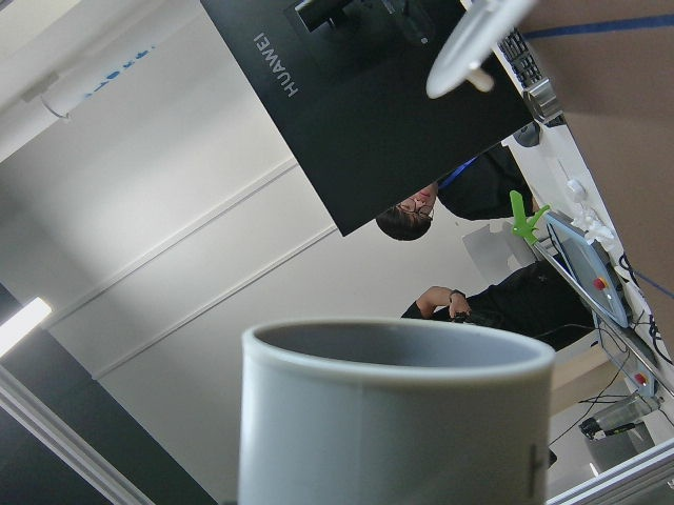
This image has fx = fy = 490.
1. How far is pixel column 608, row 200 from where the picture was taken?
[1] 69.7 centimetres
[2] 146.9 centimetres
1
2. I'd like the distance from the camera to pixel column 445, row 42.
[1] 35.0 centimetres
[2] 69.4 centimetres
2
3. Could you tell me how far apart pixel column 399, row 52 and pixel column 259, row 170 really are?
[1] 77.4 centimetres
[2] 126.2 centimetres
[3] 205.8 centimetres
3
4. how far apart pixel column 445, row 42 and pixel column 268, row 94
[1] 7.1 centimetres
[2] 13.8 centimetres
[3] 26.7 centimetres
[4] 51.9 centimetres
3
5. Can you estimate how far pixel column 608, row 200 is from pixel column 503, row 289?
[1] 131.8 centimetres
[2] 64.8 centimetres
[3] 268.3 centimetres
1
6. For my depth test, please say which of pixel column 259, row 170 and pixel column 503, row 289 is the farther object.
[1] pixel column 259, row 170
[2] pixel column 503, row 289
1
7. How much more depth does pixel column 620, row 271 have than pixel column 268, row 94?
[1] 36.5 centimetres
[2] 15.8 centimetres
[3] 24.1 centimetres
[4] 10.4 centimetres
1
